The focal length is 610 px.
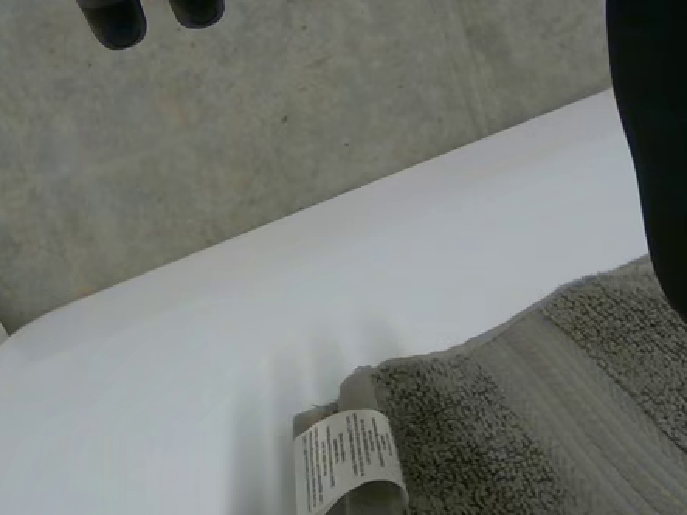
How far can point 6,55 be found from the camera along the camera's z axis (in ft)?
1.962

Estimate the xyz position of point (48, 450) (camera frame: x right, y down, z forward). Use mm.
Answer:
(-178, 116, 388)

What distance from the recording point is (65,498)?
0.335 m

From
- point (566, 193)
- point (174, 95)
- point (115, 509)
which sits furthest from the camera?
point (174, 95)

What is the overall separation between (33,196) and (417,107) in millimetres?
414

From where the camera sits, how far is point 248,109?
64.3 centimetres

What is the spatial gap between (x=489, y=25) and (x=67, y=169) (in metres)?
0.473

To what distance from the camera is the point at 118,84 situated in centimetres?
61.9

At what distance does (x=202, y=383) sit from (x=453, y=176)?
1.083ft

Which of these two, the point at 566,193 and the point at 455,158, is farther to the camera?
the point at 455,158

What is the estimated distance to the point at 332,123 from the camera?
0.659m

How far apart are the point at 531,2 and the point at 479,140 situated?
0.162 metres

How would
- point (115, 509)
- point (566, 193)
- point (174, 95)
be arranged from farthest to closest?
point (174, 95)
point (566, 193)
point (115, 509)

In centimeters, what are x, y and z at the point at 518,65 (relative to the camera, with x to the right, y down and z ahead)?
(19.9, -21.8, 66.7)

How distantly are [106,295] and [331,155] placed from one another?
0.278 meters

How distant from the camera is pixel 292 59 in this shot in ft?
2.074

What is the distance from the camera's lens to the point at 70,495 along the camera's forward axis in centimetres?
33.6

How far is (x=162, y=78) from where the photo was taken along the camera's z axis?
62.2 centimetres

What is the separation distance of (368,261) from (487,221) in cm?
10.0

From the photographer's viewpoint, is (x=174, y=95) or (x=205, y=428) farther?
(x=174, y=95)

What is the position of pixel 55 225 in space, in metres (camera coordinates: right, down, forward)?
(-0.300, -0.034, 0.655)

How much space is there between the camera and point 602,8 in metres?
0.658
